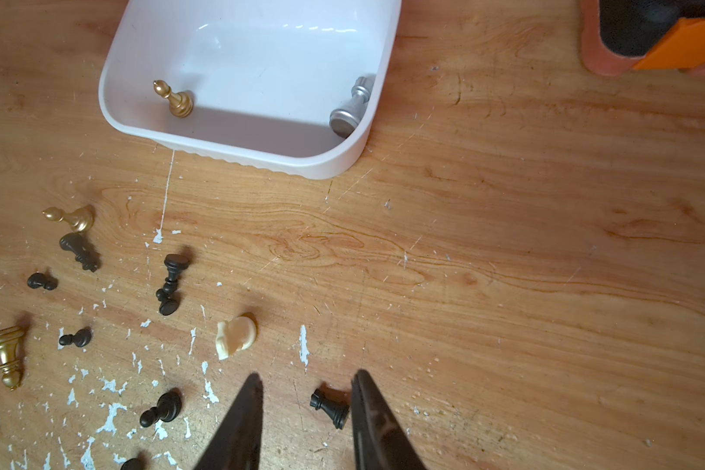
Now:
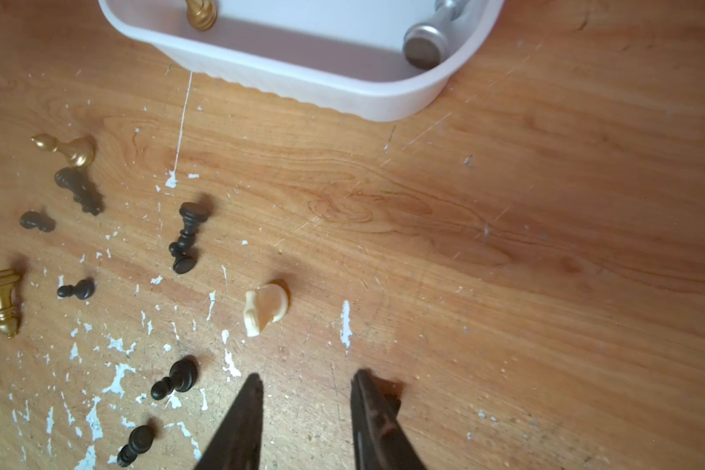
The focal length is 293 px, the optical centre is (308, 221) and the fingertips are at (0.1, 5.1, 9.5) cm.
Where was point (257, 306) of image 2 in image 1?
[226, 334]
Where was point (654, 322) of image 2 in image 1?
[534, 318]
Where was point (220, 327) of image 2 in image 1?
[200, 359]
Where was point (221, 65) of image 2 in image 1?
[195, 149]
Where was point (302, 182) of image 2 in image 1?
[263, 230]
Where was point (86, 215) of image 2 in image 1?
[85, 272]
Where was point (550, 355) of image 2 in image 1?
[462, 354]
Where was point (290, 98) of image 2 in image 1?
[250, 165]
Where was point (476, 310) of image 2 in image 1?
[404, 322]
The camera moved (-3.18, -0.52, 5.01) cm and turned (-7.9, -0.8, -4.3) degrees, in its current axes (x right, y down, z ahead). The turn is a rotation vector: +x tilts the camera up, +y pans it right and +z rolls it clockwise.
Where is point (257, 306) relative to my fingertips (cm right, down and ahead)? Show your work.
Same point in image 1: (226, 334)
Lens distortion: small
Without the rotation = (226, 334) rotated by (7.9, 0.8, 4.3) degrees = (227, 283)
Disparity in x = 227 - 257 = -30 px
Pixels from centre = 227 - 308 = -81 px
Depth = (focal length × move right - pixels from centre × move ahead) / disparity = (293 × (-3.18) - (-81) × 5.01) / (-30) = (-931.74 - (-405.81)) / (-30) = -525.93 / (-30) = 17.5 cm
Right of the camera ≈ -3.1 cm
Down from the camera ≈ 4.8 cm
Offset = (right, down, depth) - fingertips = (-3.1, 4.8, 17.5) - (0.1, 5.1, 9.5) = (-3.2, -0.3, 8.0) cm
Between the fingers? no
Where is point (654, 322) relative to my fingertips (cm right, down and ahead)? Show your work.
Same point in image 1: (534, 318)
Lens distortion: small
Without the rotation = (534, 318) rotated by (7.9, 0.8, 4.3) degrees = (525, 292)
Disparity in x = 525 - 654 = -129 px
Pixels from centre = 525 - 308 = 217 px
Depth = (focal length × move right - pixels from centre × move ahead) / disparity = (293 × (-3.18) - 217 × 5.01) / (-129) = (-931.74 - 1087.17) / (-129) = -2018.91 / (-129) = 15.7 cm
Right of the camera ≈ 18.6 cm
Down from the camera ≈ 5.1 cm
Offset = (right, down, depth) - fingertips = (18.6, 5.1, 15.7) - (0.1, 5.1, 9.5) = (18.5, 0.0, 6.2) cm
Between the fingers? no
